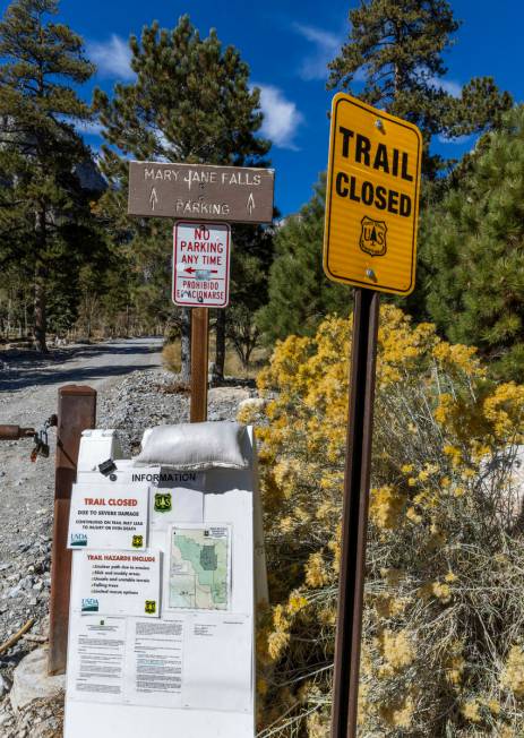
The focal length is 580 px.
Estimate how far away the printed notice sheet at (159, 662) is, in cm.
195.8
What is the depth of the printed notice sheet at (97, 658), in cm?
198.8
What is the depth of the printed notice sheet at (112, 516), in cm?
202.5
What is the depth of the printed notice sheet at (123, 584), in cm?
200.0
